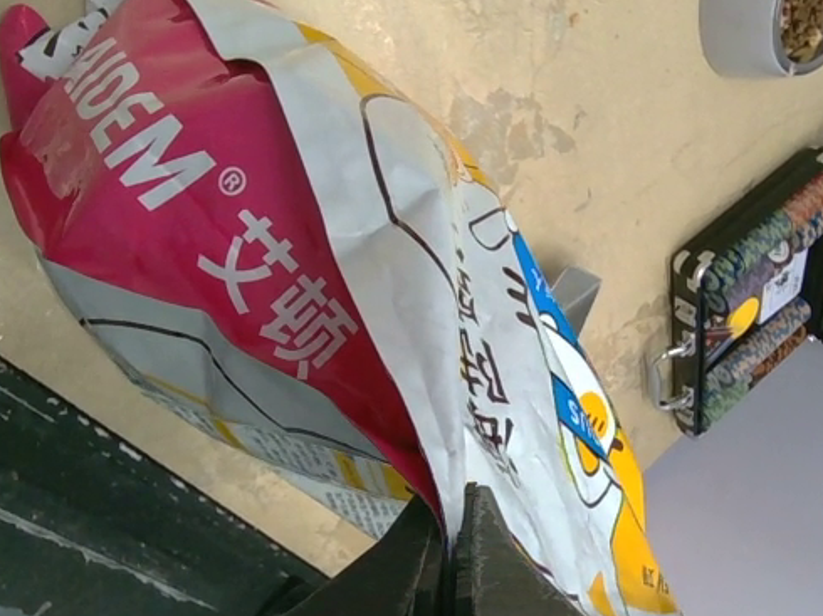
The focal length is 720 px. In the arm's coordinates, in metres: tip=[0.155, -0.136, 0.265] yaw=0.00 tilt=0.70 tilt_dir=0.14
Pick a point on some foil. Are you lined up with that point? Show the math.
Foil: at (279, 291)
Spot straight below the gripper: (68, 100)
Offset right in the picture ≈ -0.004 m
Offset up in the picture ≈ 0.019 m, after correcting for the viewing angle (in raw pixels, the point is below the landing spot)
Picture right, in the arm's axes = (cos(yaw), sin(yaw)) = (cos(0.00), sin(0.00)) = (1.000, 0.000)
Picture up, in the arm's axes = (-sin(yaw), cos(yaw)) = (0.000, 1.000)
Move = offset right * picture right + offset up * picture up = -0.004 * (1.000, 0.000) + 0.019 * (0.000, 1.000) = (-0.004, 0.019) m
Target = tip + move = (0.155, -0.136) + (-0.004, 0.019) = (0.151, -0.117) m
Distance to move = sqrt((-0.004)^2 + 0.019^2) = 0.019 m
Lined up (within 0.02 m)? 0.019 < 0.02, so yes
